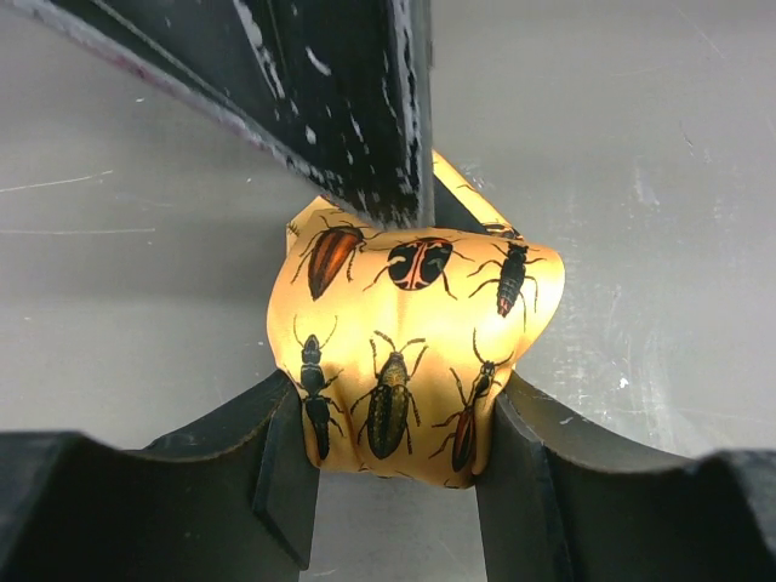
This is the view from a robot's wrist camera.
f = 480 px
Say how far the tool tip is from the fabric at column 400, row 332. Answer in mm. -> 57 mm
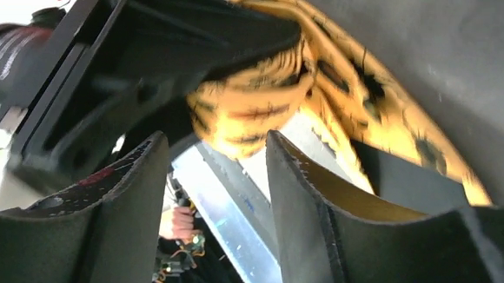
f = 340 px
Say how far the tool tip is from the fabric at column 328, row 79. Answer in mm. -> 57 mm
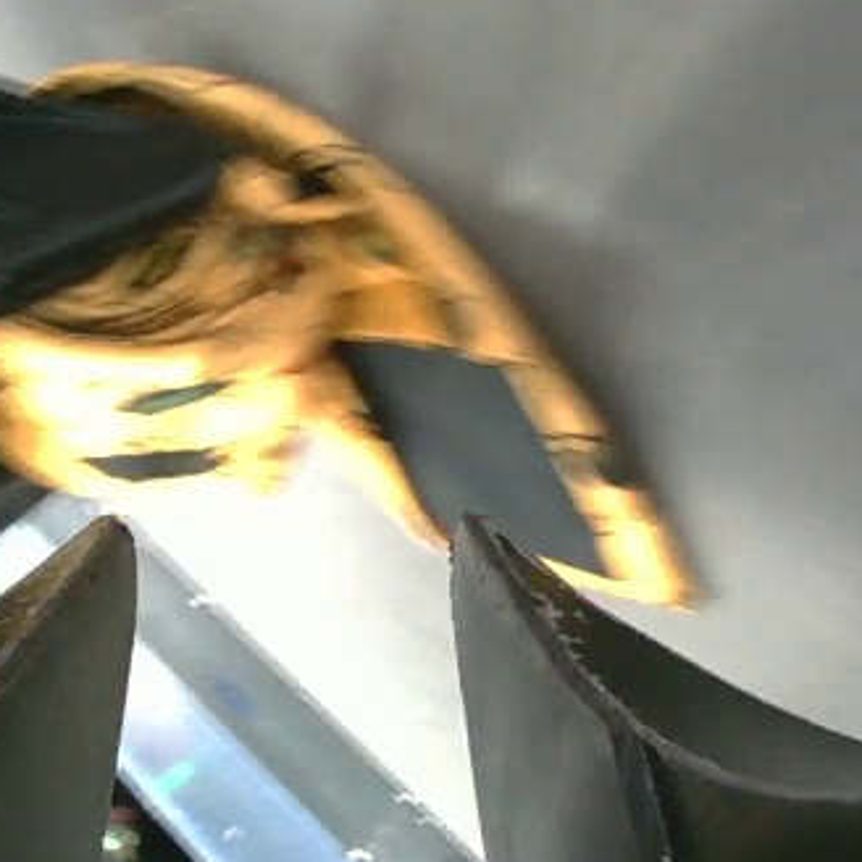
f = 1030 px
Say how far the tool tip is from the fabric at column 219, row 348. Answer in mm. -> 33 mm
